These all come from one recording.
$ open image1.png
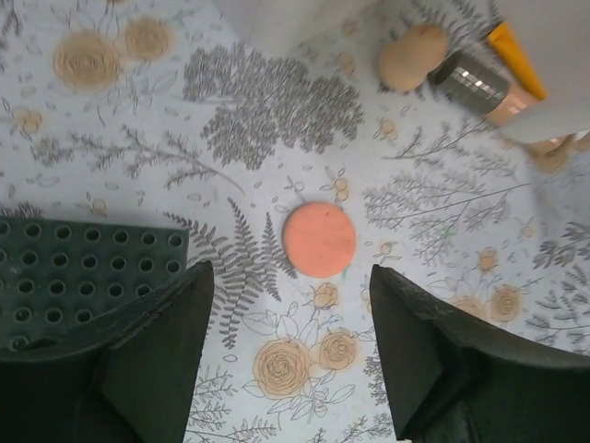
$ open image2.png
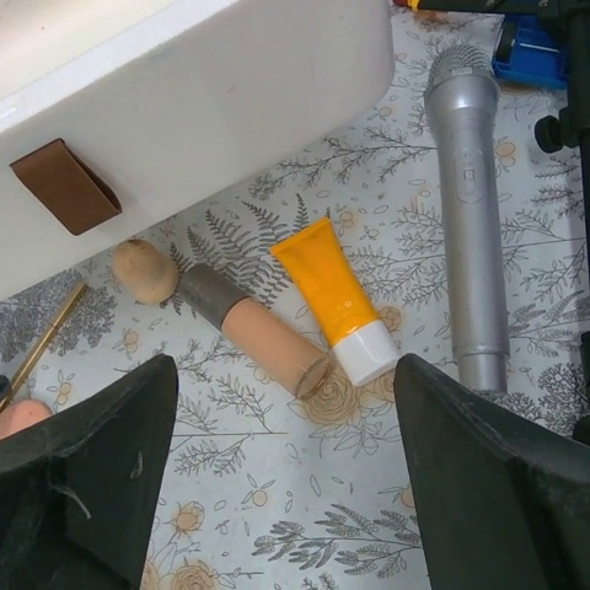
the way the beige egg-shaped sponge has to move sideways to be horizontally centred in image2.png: right.
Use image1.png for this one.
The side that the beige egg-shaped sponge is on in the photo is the right.
